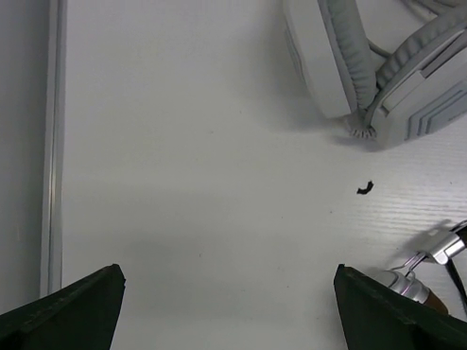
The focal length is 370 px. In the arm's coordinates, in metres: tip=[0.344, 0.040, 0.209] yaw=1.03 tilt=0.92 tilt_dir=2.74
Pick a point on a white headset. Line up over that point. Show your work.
White headset: at (458, 59)
Spot straight below the gripper: (277, 254)
Error right in the image ≈ 0.128 m
Error up in the image ≈ 0.128 m
Image right, in the arm's axes = (cos(yaw), sin(yaw)) = (cos(1.03), sin(1.03)) = (0.515, 0.857)
Image up, in the arm's axes = (-sin(yaw), cos(yaw)) = (-0.857, 0.515)
Move = error right × image right + error up × image up = 0.128 × (0.515, 0.857) + 0.128 × (-0.857, 0.515) = (-0.044, 0.176) m
New position = tip + move = (0.344, 0.040) + (-0.044, 0.176) = (0.300, 0.216) m
Length of the move = √((-0.044)² + 0.176²) = 0.181 m
Lined up before moving (within 0.02 m)? 0.181 ≥ 0.02, so no
